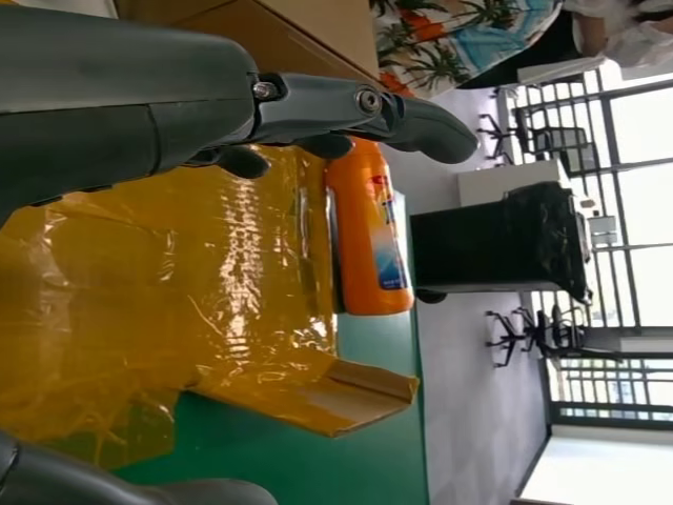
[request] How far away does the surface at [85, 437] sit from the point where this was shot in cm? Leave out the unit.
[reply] 22.2
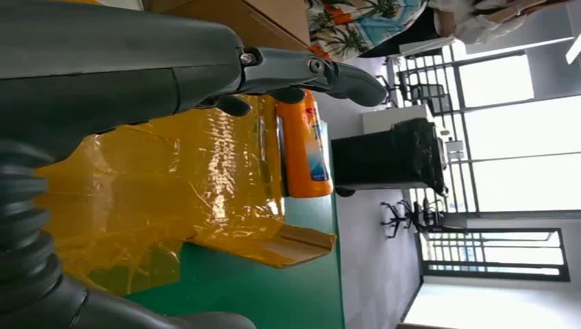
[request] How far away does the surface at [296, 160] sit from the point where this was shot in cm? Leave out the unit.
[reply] 49.5
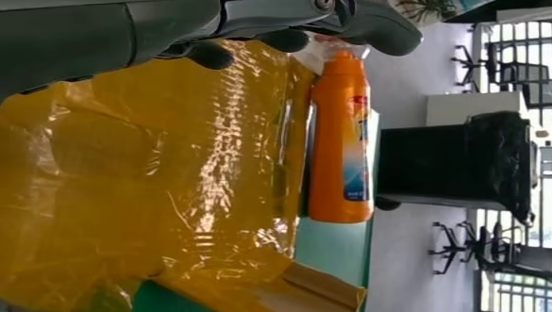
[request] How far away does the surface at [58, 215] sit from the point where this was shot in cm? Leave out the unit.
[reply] 22.2
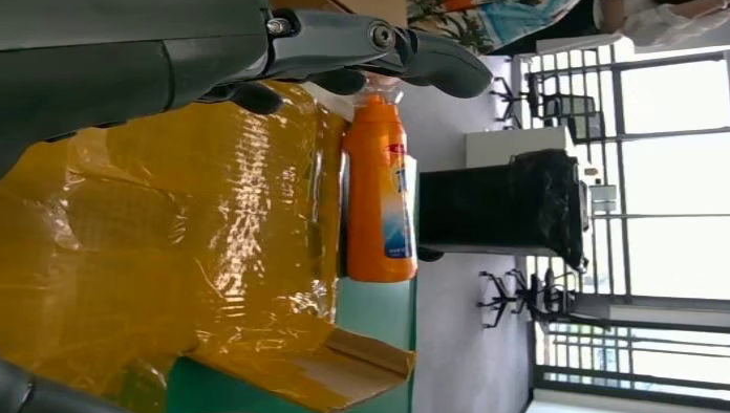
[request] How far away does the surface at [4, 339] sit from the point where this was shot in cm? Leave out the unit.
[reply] 18.6
